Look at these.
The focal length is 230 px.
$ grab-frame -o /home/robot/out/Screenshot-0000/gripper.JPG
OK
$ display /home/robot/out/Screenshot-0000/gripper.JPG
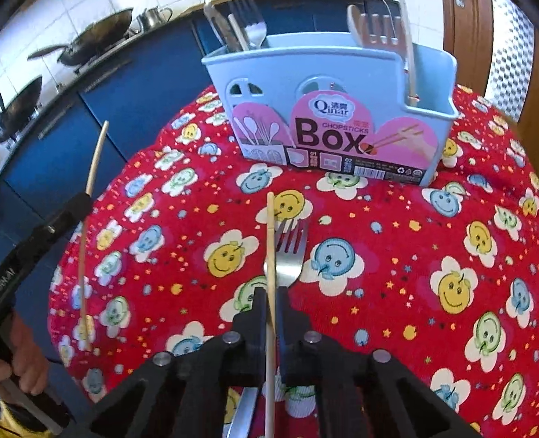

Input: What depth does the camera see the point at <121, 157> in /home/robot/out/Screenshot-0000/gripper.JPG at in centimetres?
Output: around 59.1 centimetres
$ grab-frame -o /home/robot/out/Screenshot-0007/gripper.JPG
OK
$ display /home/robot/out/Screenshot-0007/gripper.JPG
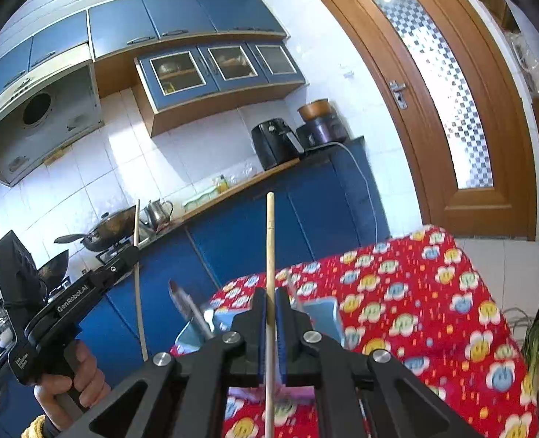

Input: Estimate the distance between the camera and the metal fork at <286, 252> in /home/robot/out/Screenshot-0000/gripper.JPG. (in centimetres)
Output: around 14.6 centimetres
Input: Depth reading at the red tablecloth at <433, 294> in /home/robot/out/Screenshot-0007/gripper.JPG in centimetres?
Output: around 24.3 centimetres
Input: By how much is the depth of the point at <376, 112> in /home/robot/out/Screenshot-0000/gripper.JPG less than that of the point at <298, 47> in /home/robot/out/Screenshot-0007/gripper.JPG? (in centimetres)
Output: 118.1 centimetres
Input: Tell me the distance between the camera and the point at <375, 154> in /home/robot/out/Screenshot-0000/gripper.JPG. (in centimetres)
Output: around 15.4 centimetres
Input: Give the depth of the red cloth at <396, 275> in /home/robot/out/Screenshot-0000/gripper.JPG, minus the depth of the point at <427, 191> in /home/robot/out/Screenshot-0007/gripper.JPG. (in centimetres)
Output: -103.5 centimetres
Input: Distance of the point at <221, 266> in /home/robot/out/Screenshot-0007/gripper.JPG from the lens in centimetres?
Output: around 83.0 centimetres
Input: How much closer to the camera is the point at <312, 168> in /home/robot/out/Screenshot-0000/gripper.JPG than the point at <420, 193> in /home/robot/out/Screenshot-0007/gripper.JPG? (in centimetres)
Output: 101.5 centimetres
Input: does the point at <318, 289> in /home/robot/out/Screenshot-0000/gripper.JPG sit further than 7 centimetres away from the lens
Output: yes
